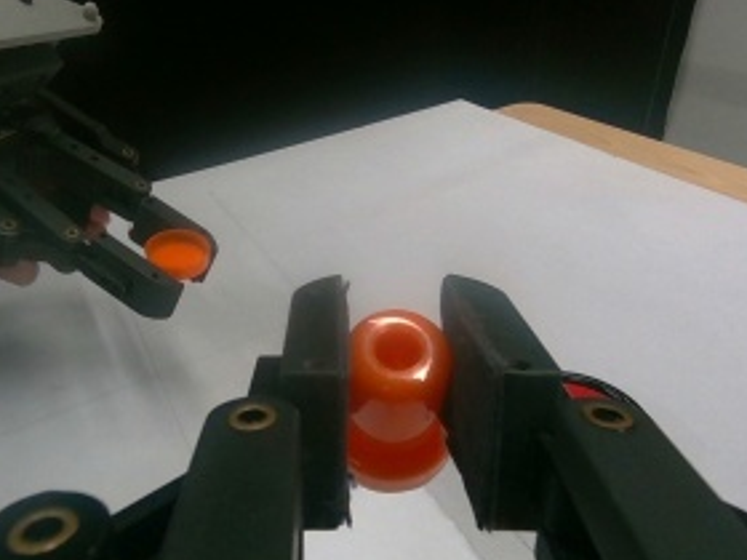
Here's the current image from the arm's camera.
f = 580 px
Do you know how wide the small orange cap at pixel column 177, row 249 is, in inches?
About 1.0 inches
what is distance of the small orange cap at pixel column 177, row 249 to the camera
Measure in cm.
About 24.5 centimetres
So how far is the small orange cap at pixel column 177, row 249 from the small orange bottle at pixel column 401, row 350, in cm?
About 17.9 centimetres
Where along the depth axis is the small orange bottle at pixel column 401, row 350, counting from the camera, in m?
About 0.087 metres
